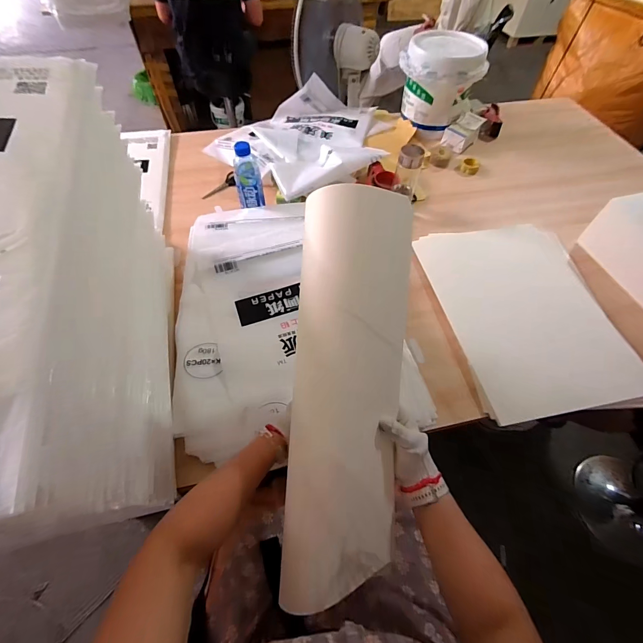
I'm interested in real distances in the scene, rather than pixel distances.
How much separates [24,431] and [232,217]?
77.3cm

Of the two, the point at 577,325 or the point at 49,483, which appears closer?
the point at 49,483

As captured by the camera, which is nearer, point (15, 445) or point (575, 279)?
point (15, 445)

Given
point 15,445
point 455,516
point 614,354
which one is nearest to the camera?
point 15,445

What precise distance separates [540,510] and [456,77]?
1668mm

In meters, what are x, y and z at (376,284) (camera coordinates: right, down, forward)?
(0.076, -0.051, 0.449)

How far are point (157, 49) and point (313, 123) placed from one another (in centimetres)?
155.8

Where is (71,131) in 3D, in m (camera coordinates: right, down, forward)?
(-0.284, -0.216, 0.373)

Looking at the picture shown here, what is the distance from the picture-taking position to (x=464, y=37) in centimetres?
102.9

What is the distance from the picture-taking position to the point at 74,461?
0.917 ft

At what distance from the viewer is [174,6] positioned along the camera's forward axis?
1.523 m

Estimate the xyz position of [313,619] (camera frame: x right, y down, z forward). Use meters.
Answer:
(-0.011, 0.412, 0.456)

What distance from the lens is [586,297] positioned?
0.764 meters

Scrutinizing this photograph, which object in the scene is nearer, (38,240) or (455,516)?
(38,240)

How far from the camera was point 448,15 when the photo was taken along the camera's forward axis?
5.527 ft

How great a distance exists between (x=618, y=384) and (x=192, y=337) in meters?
0.917

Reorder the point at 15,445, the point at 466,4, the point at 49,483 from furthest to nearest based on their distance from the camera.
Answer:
1. the point at 466,4
2. the point at 49,483
3. the point at 15,445

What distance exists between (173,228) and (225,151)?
0.377m

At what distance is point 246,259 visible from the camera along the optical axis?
781 mm

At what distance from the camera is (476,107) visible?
1209 mm

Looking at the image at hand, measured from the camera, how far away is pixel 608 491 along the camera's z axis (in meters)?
1.213

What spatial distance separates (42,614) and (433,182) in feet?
6.167

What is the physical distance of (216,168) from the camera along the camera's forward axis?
1079 millimetres
